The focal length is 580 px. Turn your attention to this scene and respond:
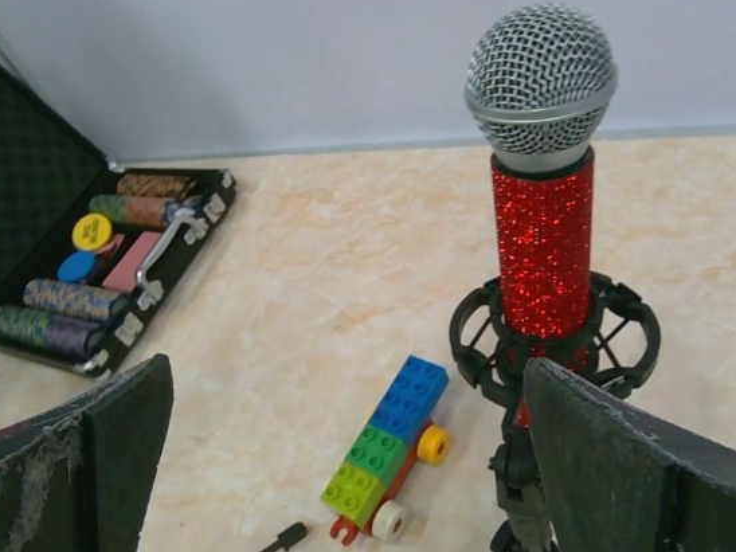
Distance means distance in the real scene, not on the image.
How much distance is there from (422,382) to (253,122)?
0.52m

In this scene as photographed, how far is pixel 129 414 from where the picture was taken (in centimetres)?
11.8

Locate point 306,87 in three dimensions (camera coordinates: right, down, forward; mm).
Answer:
(-77, -236, 732)

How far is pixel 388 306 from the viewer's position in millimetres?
554

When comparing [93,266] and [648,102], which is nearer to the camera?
[648,102]

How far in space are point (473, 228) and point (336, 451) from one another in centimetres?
26.0

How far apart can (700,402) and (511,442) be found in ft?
0.82

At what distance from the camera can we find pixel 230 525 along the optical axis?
455 millimetres

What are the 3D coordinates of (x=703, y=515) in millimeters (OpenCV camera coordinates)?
(42, 30, 72)

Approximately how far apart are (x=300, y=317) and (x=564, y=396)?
1.556 ft

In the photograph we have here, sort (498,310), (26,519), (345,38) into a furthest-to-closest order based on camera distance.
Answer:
(345,38)
(498,310)
(26,519)

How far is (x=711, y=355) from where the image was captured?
1.406 ft

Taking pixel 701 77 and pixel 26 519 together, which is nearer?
pixel 26 519

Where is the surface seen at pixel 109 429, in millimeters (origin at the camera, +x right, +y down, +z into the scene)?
(-49, 29, 108)

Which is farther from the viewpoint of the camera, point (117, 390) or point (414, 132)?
point (414, 132)

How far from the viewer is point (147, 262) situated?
2.020 feet

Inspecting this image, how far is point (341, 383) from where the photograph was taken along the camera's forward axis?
0.51m

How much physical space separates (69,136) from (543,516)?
0.79m

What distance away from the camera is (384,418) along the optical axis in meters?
0.42

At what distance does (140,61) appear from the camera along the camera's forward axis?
78.0 cm

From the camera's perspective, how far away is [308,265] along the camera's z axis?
2.053 feet

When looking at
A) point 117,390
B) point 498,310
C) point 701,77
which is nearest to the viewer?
point 117,390

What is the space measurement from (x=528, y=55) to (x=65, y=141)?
0.77m
